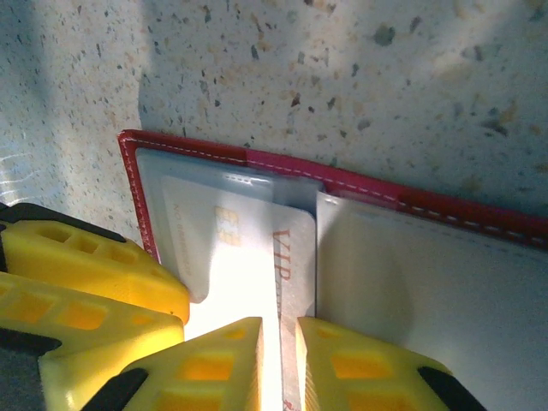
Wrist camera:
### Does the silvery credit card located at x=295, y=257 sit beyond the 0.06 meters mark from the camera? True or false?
true

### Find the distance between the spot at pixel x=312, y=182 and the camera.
Approximately 0.07 meters.

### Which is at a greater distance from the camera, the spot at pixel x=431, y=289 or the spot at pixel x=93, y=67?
The spot at pixel x=93, y=67 is further away.

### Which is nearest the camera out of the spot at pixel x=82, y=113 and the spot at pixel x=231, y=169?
The spot at pixel x=231, y=169 is the nearer one.

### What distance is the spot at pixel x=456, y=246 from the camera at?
0.06 meters.

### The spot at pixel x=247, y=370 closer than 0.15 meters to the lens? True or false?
true

